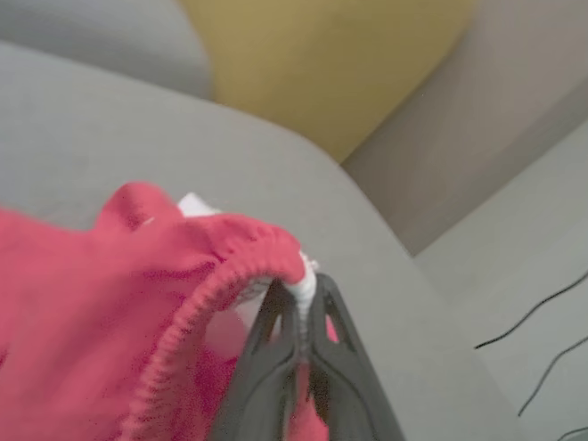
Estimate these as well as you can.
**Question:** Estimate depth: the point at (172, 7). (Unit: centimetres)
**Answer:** Approximately 62.9 cm.

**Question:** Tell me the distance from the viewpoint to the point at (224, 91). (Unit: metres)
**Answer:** The depth is 0.644 m.

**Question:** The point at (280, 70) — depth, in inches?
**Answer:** Approximately 24.6 in.

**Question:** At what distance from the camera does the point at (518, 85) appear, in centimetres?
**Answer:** Estimated at 71.2 cm.

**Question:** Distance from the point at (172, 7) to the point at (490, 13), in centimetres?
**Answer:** Around 51.1 cm.

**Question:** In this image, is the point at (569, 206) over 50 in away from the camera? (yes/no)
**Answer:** No.

